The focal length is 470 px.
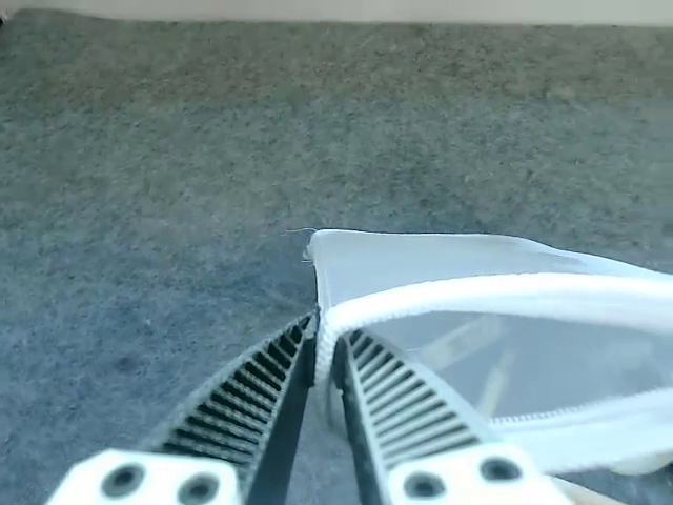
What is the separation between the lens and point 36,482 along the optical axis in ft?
0.907

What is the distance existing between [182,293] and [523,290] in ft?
0.914

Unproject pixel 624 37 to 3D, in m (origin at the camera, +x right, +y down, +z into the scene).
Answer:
(0.279, -0.205, 0.456)

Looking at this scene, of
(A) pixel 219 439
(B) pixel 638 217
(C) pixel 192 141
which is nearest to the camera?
(A) pixel 219 439

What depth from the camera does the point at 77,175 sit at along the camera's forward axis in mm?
407

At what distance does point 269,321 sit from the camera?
1.057 feet

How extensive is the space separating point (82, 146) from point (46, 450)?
0.260 metres

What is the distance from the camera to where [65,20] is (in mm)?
543

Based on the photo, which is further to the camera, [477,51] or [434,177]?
[477,51]

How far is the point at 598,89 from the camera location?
422 mm

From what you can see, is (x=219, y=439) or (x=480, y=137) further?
(x=480, y=137)

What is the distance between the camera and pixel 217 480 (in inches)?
2.87

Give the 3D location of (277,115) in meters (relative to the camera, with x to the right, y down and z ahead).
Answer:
(-0.051, -0.123, 0.432)

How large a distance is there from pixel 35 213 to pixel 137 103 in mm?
140

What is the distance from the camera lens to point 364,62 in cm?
46.4

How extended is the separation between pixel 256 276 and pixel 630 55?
1.313ft

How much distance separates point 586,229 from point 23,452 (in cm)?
39.9

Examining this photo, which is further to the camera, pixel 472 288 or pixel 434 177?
pixel 434 177

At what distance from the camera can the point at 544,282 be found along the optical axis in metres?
0.102

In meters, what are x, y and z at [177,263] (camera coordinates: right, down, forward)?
(-0.115, 0.009, 0.351)

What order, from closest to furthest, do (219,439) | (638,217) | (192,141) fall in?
1. (219,439)
2. (638,217)
3. (192,141)

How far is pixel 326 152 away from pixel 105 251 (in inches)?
7.53

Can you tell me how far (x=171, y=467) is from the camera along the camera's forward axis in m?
0.075
